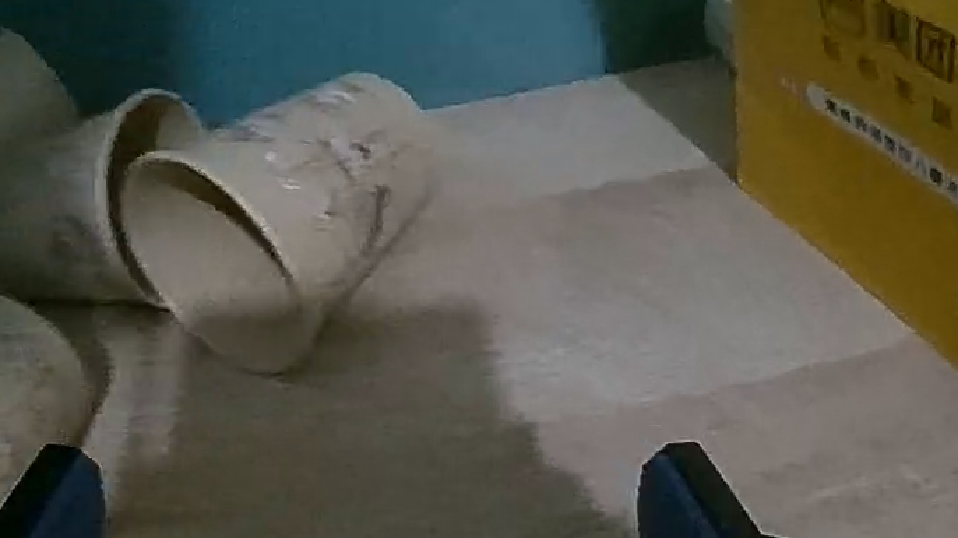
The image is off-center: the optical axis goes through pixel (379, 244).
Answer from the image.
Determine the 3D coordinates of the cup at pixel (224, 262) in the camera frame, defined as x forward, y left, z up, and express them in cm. (27.7, 4.8, -1.3)
